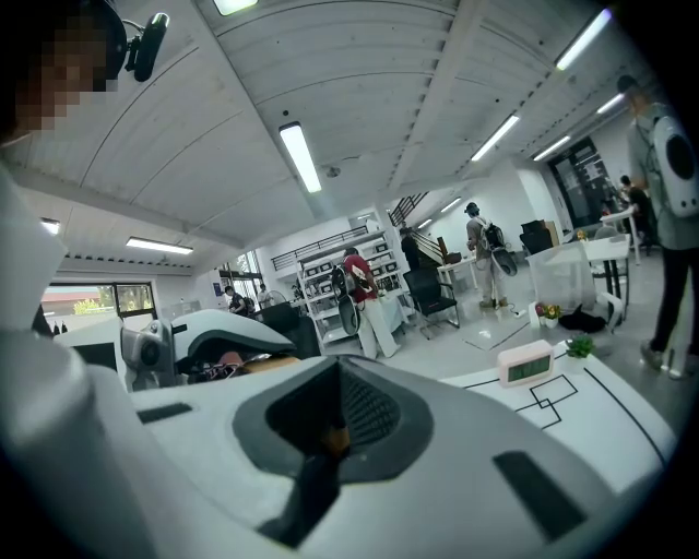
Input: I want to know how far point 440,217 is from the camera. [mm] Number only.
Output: 4718
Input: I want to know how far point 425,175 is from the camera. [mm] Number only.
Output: 3143
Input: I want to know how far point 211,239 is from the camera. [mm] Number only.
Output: 2630
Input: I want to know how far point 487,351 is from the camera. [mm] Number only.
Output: 1310
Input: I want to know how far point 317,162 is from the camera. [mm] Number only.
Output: 2058
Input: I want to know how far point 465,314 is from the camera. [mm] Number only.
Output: 2264
